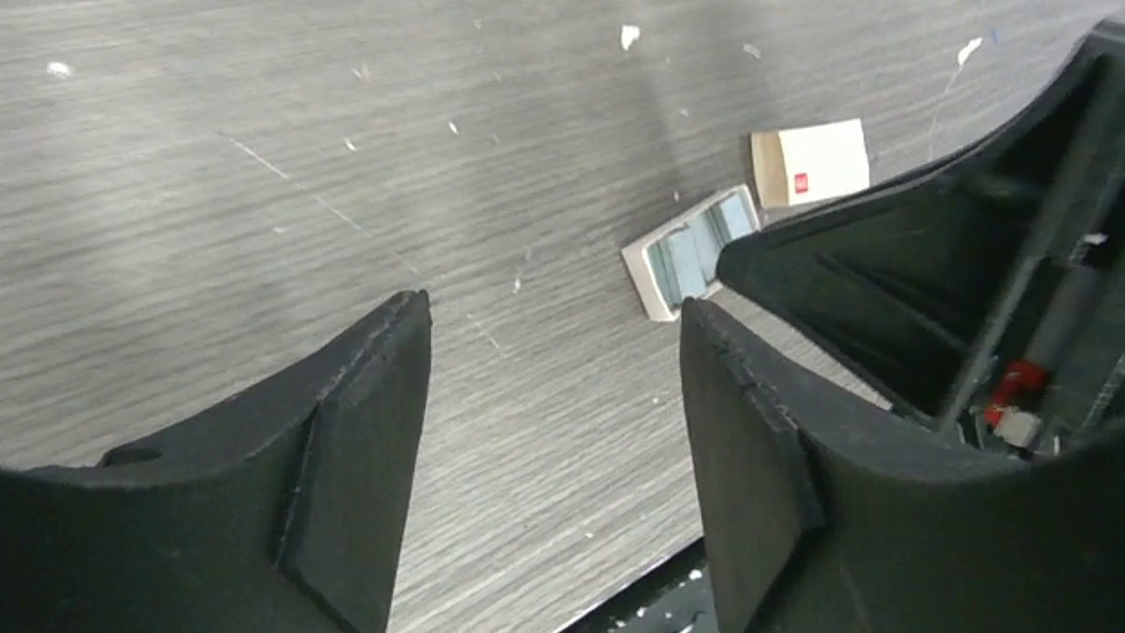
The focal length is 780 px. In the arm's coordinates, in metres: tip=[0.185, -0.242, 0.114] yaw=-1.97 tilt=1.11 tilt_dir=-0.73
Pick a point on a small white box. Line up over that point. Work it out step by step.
Small white box: pixel (806, 159)
Spot straight below the gripper: (372, 320)
Gap right in the picture ≈ 0.171 m
Gap up in the picture ≈ 0.066 m
Picture right, in the arm's axes = (cos(yaw), sin(yaw)) = (cos(-1.97), sin(-1.97)) = (-0.389, -0.921)
Picture up, in the arm's axes = (-sin(yaw), cos(yaw)) = (0.921, -0.389)
Move = gap right · picture right + gap up · picture up = 0.171 · (-0.389, -0.921) + 0.066 · (0.921, -0.389) = (-0.006, -0.183) m
Target = tip + move = (0.185, -0.242) + (-0.006, -0.183) = (0.179, -0.425) m
Distance to move = √((-0.006)² + (-0.183)²) = 0.183 m
Lined up before moving (within 0.02 m)? 0.183 ≥ 0.02, so no
